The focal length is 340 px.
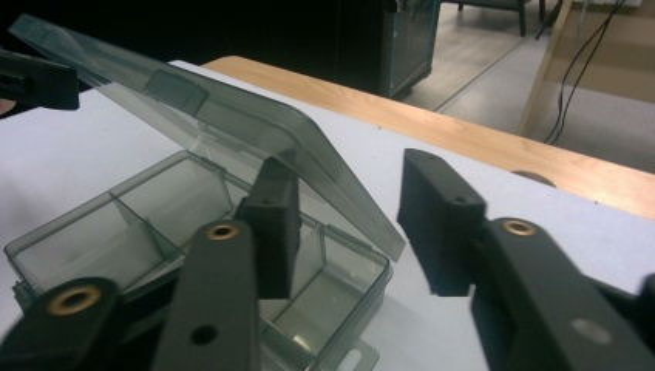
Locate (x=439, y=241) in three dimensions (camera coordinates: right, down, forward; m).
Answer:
(0.027, 0.014, 0.082)

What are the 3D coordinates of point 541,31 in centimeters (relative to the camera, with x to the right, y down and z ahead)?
(176.5, -126.4, 274.2)

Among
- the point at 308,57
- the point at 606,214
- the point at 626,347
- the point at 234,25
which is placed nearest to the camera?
the point at 626,347

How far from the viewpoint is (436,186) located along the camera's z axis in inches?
3.31

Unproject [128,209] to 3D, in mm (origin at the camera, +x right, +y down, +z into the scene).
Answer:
(-132, 16, 222)

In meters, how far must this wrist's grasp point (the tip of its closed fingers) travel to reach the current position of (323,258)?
0.12

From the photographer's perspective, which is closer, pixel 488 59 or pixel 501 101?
pixel 501 101

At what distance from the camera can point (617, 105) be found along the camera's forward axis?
1728 mm

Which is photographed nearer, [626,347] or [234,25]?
[626,347]

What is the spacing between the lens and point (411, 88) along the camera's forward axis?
2045 mm

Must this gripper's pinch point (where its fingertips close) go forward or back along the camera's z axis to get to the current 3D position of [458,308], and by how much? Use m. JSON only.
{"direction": "forward", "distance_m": 0.091}

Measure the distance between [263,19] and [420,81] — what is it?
1.26m

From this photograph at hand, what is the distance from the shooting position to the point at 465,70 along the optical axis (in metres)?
2.23

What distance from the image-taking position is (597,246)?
0.23m

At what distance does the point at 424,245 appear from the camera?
0.299 feet

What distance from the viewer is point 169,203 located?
0.23 metres

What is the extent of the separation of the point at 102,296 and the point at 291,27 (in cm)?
132.1

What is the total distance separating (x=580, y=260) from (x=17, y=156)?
52.3 cm

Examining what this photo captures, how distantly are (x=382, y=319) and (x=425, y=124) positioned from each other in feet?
0.90

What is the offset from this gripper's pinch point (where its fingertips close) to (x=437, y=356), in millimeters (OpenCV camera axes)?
(52, 87, 70)

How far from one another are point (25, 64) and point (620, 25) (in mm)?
1453

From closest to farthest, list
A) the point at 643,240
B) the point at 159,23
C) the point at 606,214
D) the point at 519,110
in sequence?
the point at 643,240, the point at 606,214, the point at 159,23, the point at 519,110

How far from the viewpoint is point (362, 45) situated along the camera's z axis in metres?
1.38

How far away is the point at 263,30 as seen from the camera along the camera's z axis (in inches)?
46.03

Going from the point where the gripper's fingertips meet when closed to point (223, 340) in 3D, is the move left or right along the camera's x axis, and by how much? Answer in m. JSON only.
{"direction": "left", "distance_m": 0.023}

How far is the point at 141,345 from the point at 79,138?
41.5 centimetres

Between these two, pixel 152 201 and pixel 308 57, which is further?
pixel 308 57
